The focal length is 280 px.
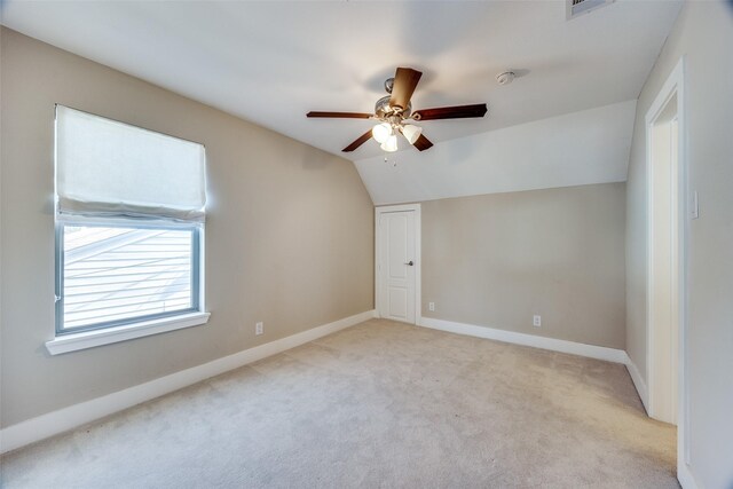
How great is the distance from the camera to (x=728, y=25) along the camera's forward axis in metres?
1.04

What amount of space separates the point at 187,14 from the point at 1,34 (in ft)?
3.84

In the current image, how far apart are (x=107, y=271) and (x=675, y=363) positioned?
407cm

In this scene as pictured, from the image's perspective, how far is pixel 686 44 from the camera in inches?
55.5

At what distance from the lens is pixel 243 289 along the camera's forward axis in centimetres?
291

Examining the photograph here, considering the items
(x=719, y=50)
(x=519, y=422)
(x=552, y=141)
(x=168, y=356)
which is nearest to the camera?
(x=719, y=50)

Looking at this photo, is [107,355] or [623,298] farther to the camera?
[623,298]

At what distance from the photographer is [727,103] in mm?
1051

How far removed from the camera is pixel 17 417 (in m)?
1.71

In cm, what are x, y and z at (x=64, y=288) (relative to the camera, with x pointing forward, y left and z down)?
(193, 208, 30)

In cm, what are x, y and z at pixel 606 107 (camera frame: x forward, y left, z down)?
(253, -216, -124)

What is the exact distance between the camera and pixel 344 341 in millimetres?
3574

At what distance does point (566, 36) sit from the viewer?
169 centimetres

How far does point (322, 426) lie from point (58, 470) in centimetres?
144

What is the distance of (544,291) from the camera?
11.2 feet

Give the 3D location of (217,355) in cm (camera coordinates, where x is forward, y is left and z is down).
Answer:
(268, 143, 106)

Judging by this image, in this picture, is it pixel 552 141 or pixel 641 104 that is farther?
pixel 552 141

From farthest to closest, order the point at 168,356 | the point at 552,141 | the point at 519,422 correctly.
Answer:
the point at 552,141 > the point at 168,356 > the point at 519,422

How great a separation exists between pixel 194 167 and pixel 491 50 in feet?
8.32

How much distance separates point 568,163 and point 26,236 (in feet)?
15.0

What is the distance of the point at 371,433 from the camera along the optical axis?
1.86 meters

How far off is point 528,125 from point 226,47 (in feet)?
9.20

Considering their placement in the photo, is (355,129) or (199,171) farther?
(355,129)
